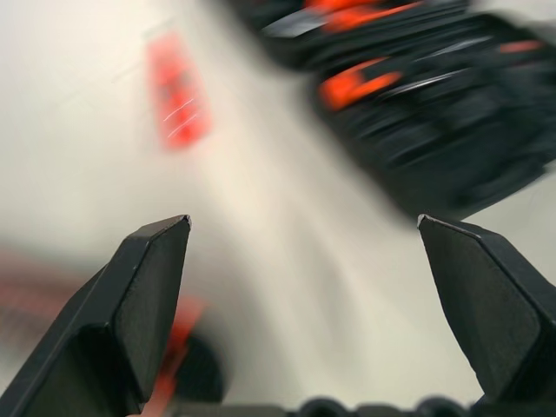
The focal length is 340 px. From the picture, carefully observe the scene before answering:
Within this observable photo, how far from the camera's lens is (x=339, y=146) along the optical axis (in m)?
0.21

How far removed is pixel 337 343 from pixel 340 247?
1.90 inches

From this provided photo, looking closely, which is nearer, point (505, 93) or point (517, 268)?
point (517, 268)

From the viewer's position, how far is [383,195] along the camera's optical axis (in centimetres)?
19.9

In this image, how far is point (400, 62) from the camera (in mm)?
237

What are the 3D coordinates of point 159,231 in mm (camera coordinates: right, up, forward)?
(-27, -5, 80)

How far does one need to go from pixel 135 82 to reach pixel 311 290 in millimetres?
166

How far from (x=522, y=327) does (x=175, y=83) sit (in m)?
0.22

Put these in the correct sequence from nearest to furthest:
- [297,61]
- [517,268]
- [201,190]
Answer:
1. [517,268]
2. [201,190]
3. [297,61]

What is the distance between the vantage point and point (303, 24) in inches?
9.55

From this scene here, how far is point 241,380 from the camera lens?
0.14 m

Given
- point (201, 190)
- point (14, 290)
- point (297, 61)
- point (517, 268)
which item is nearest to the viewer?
point (517, 268)

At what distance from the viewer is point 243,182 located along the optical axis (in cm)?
19.3

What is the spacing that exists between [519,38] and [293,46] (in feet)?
0.69

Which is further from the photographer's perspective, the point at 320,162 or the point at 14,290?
the point at 320,162

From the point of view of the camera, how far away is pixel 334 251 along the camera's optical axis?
7.08 inches

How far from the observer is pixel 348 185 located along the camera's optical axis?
19.9 cm

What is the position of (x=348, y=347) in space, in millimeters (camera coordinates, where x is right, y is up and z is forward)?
(33, -64, 158)

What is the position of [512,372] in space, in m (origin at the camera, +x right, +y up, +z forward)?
(0.044, -0.031, 0.064)

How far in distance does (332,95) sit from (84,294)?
19.4 cm

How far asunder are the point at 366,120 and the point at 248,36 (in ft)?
0.37

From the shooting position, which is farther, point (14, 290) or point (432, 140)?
point (432, 140)

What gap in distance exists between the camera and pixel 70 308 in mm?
60
